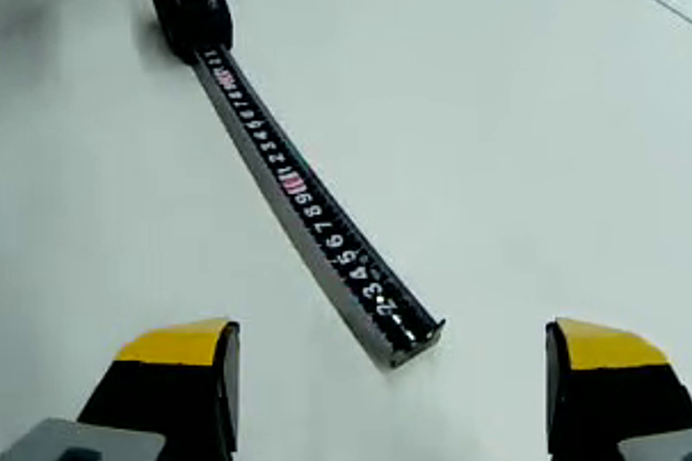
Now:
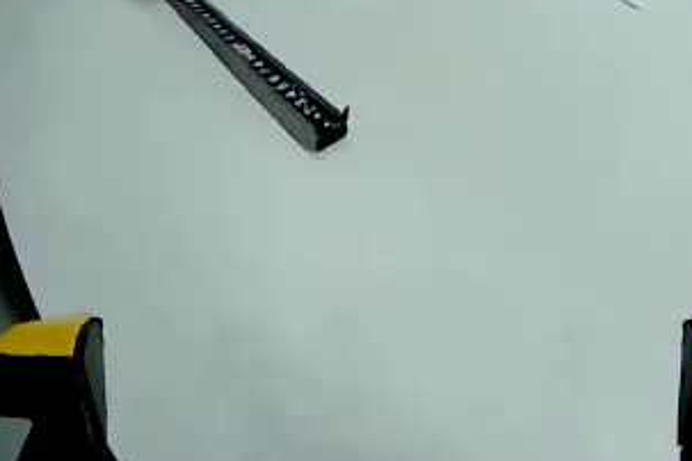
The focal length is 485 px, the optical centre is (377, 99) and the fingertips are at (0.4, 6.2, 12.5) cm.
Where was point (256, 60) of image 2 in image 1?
[277, 154]
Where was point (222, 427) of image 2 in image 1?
out of view
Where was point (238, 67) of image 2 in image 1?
[257, 163]
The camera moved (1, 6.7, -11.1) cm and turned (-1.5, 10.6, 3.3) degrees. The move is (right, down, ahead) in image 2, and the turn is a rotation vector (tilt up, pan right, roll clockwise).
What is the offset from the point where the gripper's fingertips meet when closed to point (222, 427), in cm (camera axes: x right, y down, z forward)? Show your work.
Same point in image 1: out of view, so can't triangulate
Estimated depth ≈ 17.3 cm
Right of the camera ≈ -6.9 cm
Down from the camera ≈ 14.8 cm
Offset = (right, down, depth) - fingertips = (-6.9, 14.8, 17.3) - (0.4, 6.2, 12.5) = (-7.3, 8.6, 4.8) cm
Between the fingers? no
